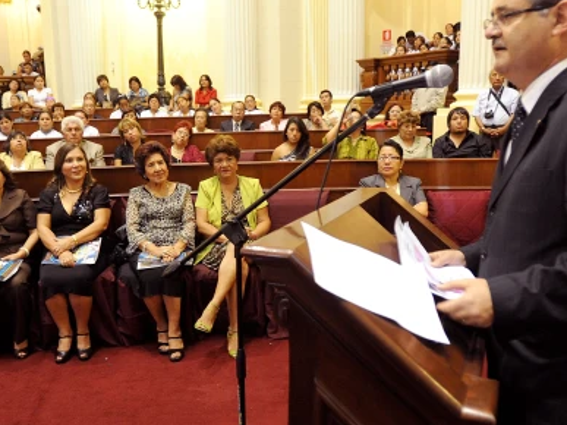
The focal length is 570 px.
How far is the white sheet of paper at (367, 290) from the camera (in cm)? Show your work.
Opposite edges: (302, 223), (449, 343)
Actual span across the line of sight ~ 29.3 cm
Span in the image = sqrt((449 - 302)**2 + (343 - 223)**2) = 190 px
Distance from the camera = focal length * actual span / span in the image = 570 * 29.3 / 190 = 87.9 cm
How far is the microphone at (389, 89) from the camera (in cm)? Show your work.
Opposite edges: (354, 94), (453, 73)
Actual span across the line of sight ~ 23.4 cm
Span in the image = sqrt((453 - 354)**2 + (94 - 73)**2) = 101 px
Distance from the camera = focal length * actual span / span in the image = 570 * 23.4 / 101 = 132.1 cm
